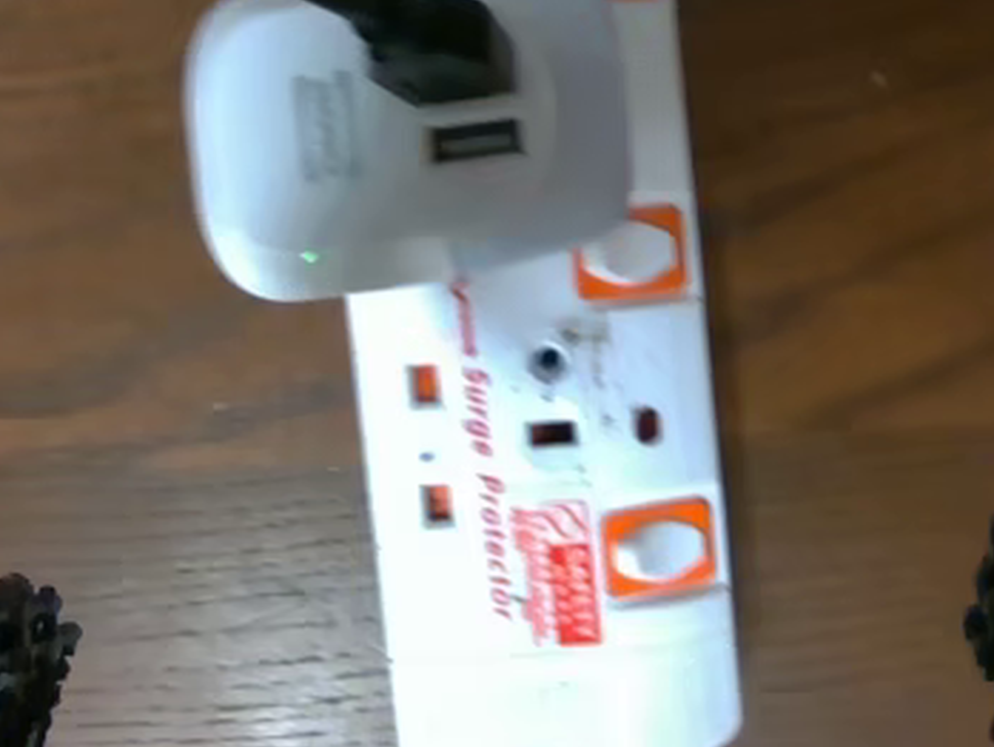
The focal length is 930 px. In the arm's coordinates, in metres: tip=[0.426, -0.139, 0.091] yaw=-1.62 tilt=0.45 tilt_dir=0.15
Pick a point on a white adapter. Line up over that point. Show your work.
White adapter: at (405, 135)
Where the gripper would land: (517, 488)
Gap right in the picture ≈ -0.014 m
Gap up in the picture ≈ 0.057 m
Picture right, in the arm's axes = (cos(yaw), sin(yaw)) = (cos(-1.62), sin(-1.62)) = (-0.049, -0.999)
Picture up, in the arm's axes = (-sin(yaw), cos(yaw)) = (0.999, -0.049)
Move = gap right * picture right + gap up * picture up = -0.014 * (-0.049, -0.999) + 0.057 * (0.999, -0.049) = (0.058, 0.011) m
Target = tip + move = (0.426, -0.139) + (0.058, 0.011) = (0.484, -0.128) m
Length of the move = sqrt(0.058^2 + 0.011^2) = 0.059 m
Lined up to begin with (within 0.02 m)? 0.059 >= 0.02, so no
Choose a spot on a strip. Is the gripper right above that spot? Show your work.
Strip: at (545, 640)
Where the gripper would land: (517, 488)
Gap right in the picture ≈ 0.005 m
Gap up in the picture ≈ -0.028 m
Picture right, in the arm's axes = (cos(yaw), sin(yaw)) = (cos(-1.62), sin(-1.62)) = (-0.049, -0.999)
Picture up, in the arm's axes = (-sin(yaw), cos(yaw)) = (0.999, -0.049)
Move = gap right * picture right + gap up * picture up = 0.005 * (-0.049, -0.999) + (-0.028) * (0.999, -0.049) = (-0.028, -0.004) m
Target = tip + move = (0.426, -0.139) + (-0.028, -0.004) = (0.398, -0.143) m
Length of the move = sqrt((-0.028)^2 + (-0.004)^2) = 0.028 m
Lined up (within 0.02 m)? 0.028 >= 0.02, so no
